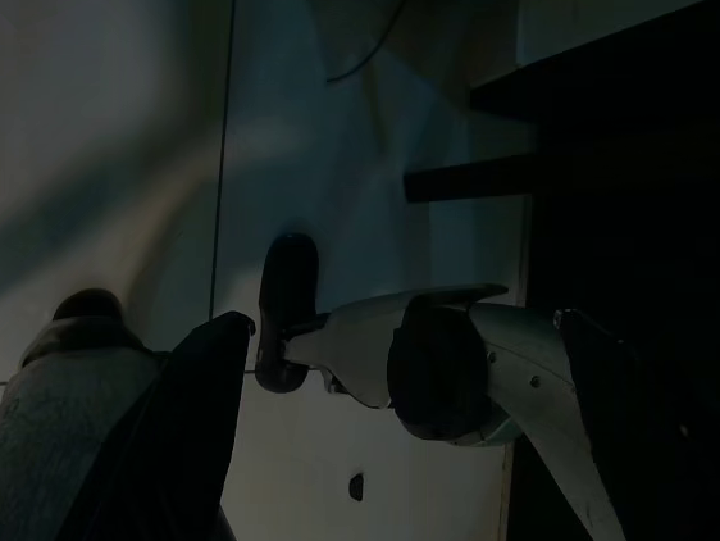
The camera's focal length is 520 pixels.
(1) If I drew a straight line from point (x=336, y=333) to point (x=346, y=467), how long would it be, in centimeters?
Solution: around 31.8 cm
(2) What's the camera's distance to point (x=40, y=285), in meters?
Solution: around 0.516 m
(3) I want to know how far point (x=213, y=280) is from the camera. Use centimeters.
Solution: around 59.8 cm
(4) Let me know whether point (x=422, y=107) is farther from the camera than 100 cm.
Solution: no
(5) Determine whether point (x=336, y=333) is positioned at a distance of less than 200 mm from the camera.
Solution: no
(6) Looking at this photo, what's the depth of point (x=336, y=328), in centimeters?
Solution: around 49.2 cm
